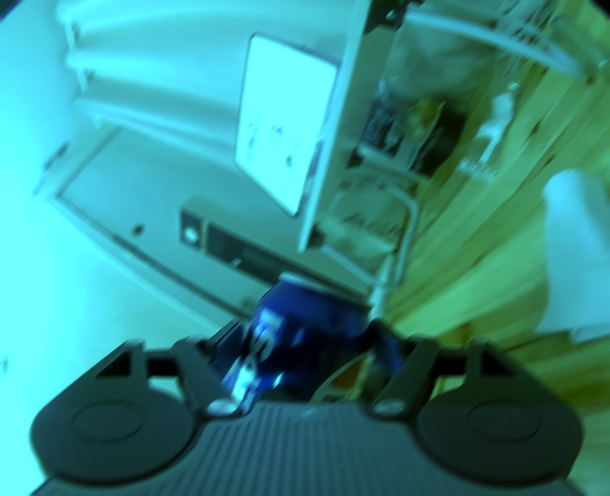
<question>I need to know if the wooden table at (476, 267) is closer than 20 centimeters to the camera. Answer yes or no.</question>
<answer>no</answer>
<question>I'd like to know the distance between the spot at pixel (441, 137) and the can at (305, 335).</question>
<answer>approx. 58.5 centimeters</answer>
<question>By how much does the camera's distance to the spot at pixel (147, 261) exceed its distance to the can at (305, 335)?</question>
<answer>approx. 71.8 centimeters</answer>
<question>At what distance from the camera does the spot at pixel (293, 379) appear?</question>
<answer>approx. 10.7 centimeters</answer>
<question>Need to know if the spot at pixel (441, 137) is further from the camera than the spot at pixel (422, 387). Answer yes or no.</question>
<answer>yes</answer>
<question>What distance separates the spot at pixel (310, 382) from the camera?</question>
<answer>approx. 10.8 centimeters</answer>
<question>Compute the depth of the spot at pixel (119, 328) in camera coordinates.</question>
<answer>approx. 73.4 centimeters</answer>
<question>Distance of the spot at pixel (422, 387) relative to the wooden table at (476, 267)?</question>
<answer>approx. 25.7 centimeters</answer>
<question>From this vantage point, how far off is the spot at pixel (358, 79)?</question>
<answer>approx. 24.5 centimeters</answer>
